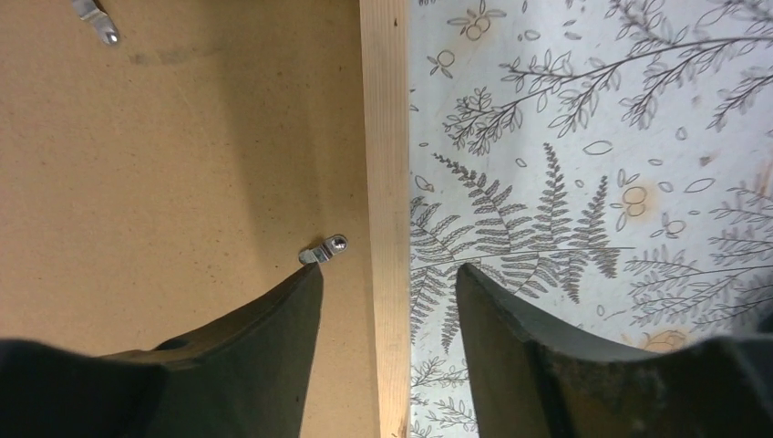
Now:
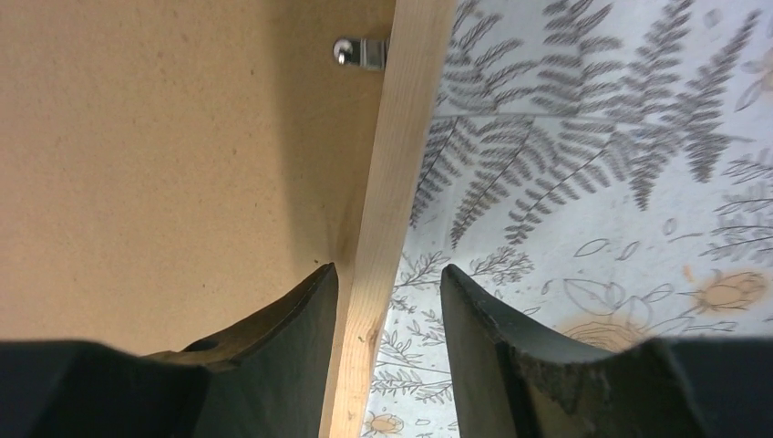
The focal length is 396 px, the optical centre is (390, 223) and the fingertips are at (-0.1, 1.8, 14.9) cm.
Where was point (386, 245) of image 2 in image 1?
[397, 367]
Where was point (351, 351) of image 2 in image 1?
out of view
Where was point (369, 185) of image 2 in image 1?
[376, 328]
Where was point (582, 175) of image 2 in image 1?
[526, 288]
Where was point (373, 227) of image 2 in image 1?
[382, 354]
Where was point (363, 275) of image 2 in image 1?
[382, 388]
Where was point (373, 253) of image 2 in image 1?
[386, 371]
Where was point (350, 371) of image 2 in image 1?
out of view
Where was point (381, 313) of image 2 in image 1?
[405, 413]
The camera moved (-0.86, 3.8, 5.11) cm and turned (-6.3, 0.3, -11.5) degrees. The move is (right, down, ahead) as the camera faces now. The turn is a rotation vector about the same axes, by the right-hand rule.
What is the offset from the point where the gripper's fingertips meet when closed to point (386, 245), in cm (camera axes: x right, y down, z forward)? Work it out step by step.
In image 1: (397, 367)
Lens distortion: small
Corrected for the turn = (397, 367) rotated by (6.3, -0.3, 11.5) degrees = (371, 318)
Parallax in y = 318 − 245 = 73 px
Pixels from centre = 318 − 223 = 95 px
Depth = (focal length × move down − pixels from centre × move ahead) / parallax = (396 × 3.8 − 95 × 5.11) / 73 = (1504.8 − 485.45) / 73 = 1019.35 / 73 = 14.0 cm
Right of the camera = (x − centre x) × depth / focal length = (386 − 390) × 14.0 / 396 = -0.1 cm
Down from the camera = (y − centre y) × depth / focal length = (245 − 223) × 14.0 / 396 = 0.8 cm
Offset = (right, down, depth) − fingertips = (-0.1, 0.8, 14.0) − (-0.1, 1.8, 14.9) = (0.0, -1.0, -0.9) cm
Between the fingers? maybe
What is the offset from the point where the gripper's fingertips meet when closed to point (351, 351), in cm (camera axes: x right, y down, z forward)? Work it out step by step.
In image 1: out of view, so can't triangulate
Depth ≈ 17.5 cm
Right of the camera = (x − centre x) × depth / focal length = (351 − 390) × 17.5 / 396 = -1.7 cm
Down from the camera = (y − centre y) × depth / focal length = (351 − 223) × 17.5 / 396 = 5.7 cm
Offset = (right, down, depth) − fingertips = (-1.7, 5.7, 17.5) − (-0.1, 1.8, 14.9) = (-1.6, 3.9, 2.6) cm
Between the fingers? no
